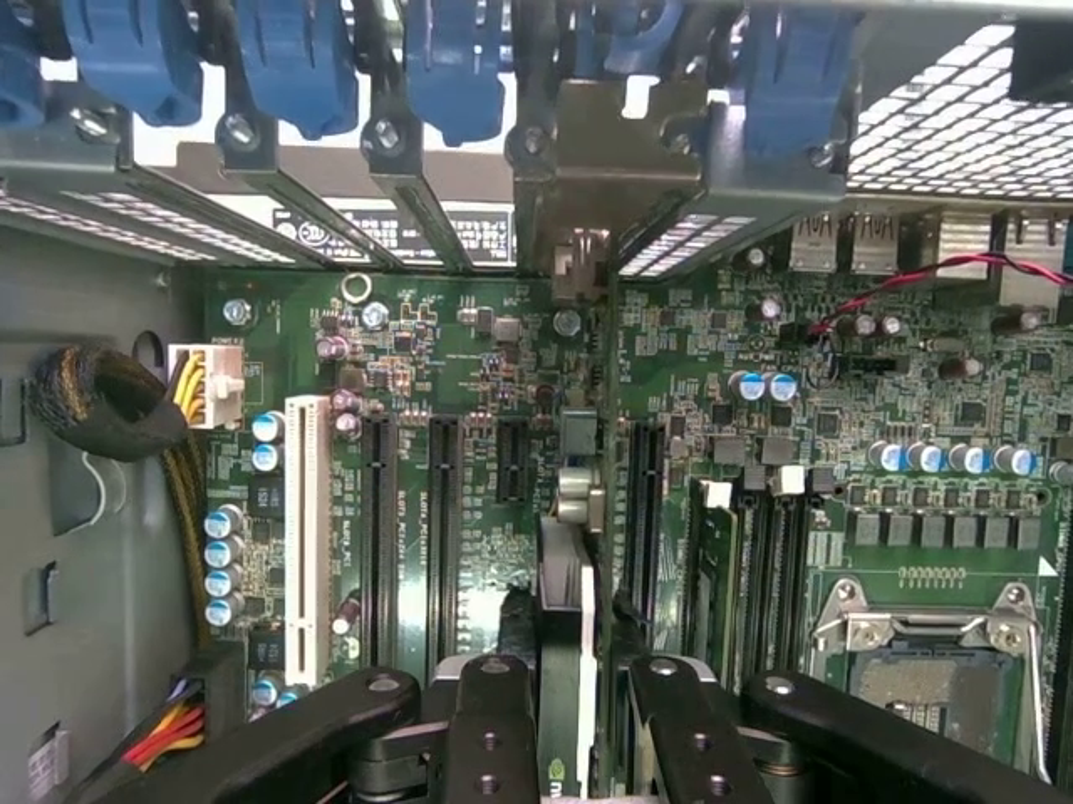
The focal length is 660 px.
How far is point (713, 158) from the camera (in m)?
0.092
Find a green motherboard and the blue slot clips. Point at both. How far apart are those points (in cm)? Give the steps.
Green motherboard: at (941, 434), depth ≈ 20.7 cm
Blue slot clips: at (455, 67), depth ≈ 7.9 cm
Difference across the image ≈ 14.7 cm
Depth difference = 20.7 - 7.9 = 12.8 cm
Distance = sqrt(difference across the image^2 + depth difference^2) = sqrt(14.7^2 + 12.8^2) = 19.5 cm
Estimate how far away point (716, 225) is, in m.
0.114
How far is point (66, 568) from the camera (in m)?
0.154
